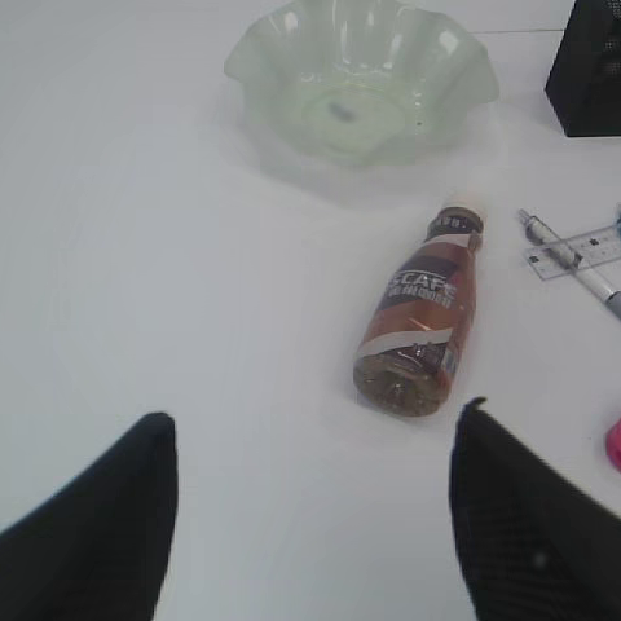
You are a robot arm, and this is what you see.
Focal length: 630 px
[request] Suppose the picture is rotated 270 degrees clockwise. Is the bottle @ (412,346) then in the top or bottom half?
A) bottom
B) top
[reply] B
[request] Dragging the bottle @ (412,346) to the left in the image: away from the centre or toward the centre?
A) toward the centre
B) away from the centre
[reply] A
